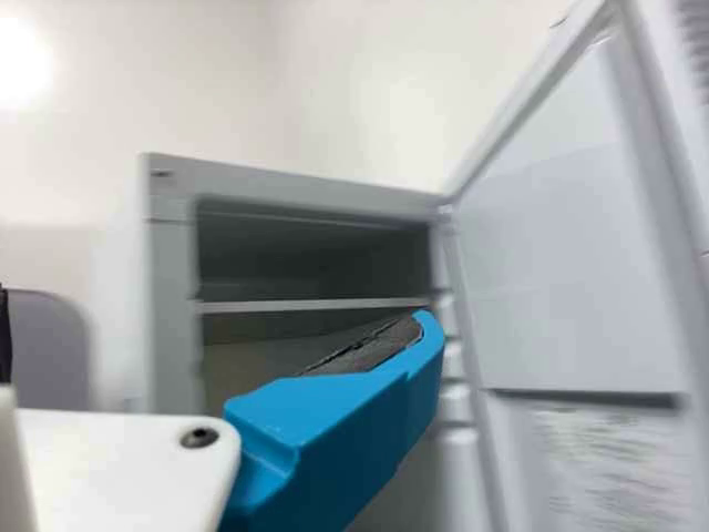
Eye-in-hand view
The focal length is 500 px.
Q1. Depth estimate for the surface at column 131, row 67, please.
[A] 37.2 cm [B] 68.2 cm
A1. B

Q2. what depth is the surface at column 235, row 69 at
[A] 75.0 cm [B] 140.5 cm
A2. A

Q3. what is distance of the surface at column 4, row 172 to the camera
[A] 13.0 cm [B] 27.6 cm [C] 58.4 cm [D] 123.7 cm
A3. C

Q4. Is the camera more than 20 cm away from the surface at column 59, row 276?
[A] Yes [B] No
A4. A

